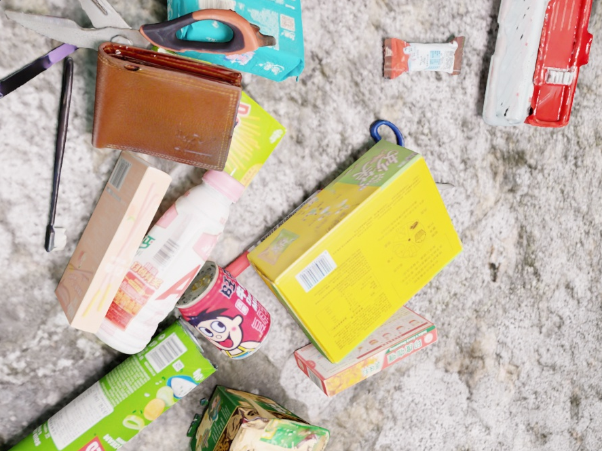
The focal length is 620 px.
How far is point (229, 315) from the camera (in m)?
0.622
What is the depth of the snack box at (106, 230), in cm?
57.5
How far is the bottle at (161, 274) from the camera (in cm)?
60.7
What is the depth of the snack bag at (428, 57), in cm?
70.5
